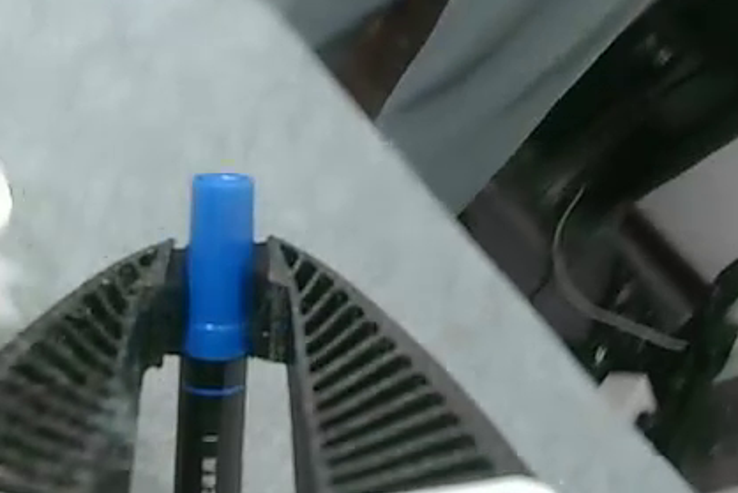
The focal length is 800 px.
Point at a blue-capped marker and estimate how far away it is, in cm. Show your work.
Pixel: (219, 225)
Edge pixels: (180, 369), (245, 373)
Span in the image = √((245 - 180)² + (373 - 369)²) = 65 px
Physical span ≈ 1.1 cm
Distance = focal length × physical span / span in the image = 800 × 1.1 / 65 = 13.5 cm
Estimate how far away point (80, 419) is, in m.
0.091
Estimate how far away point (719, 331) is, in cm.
136.4
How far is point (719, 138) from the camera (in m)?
1.603
